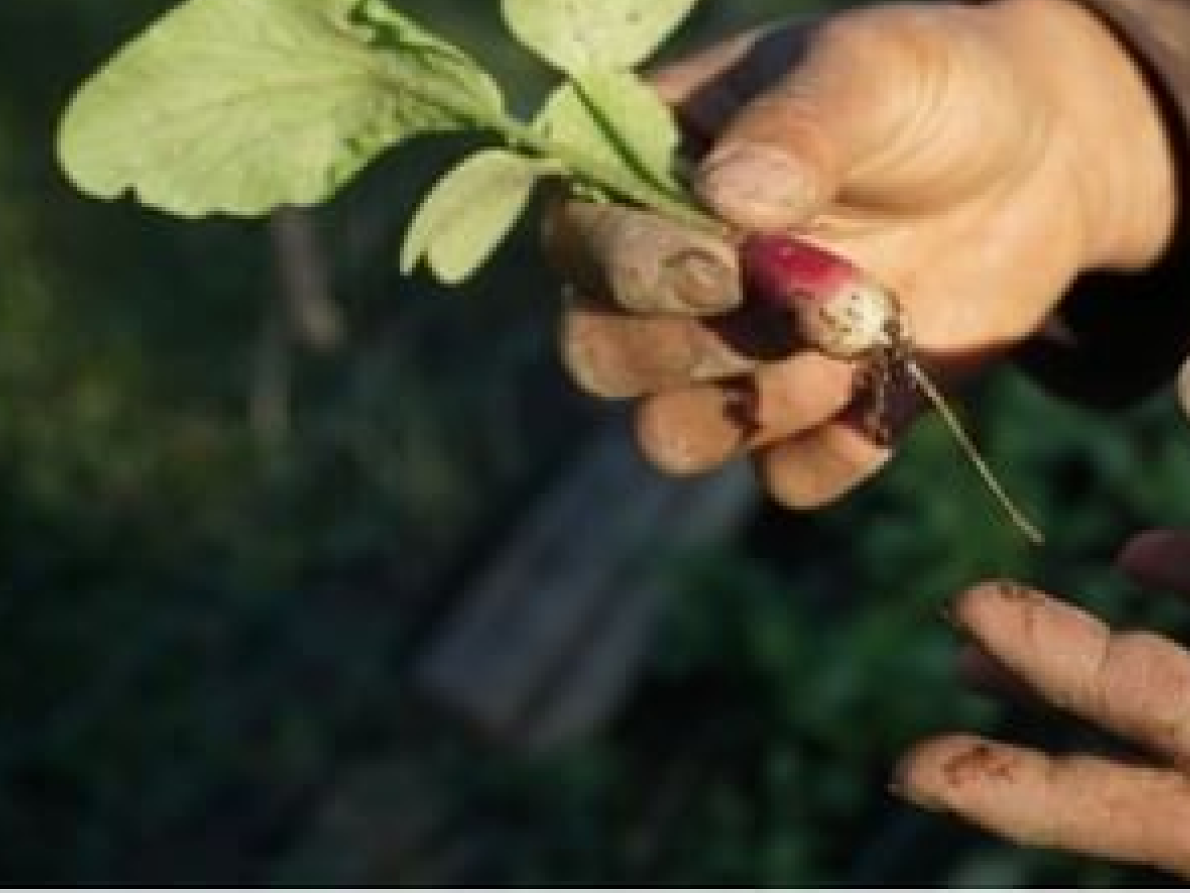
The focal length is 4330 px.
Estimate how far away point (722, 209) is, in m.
0.72
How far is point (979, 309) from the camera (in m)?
0.82
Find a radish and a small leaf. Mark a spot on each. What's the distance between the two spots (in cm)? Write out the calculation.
Radish: at (856, 329), depth ≈ 72.9 cm
Small leaf: at (266, 94), depth ≈ 71.6 cm
Gap across the image ≈ 10.5 cm
Depth gap = 72.9 - 71.6 = 1.3 cm
Straight-line distance = √(gap across the image² + depth gap²) = √(10.5² + 1.3²) = 10.6 cm
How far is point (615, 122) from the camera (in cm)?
74.9
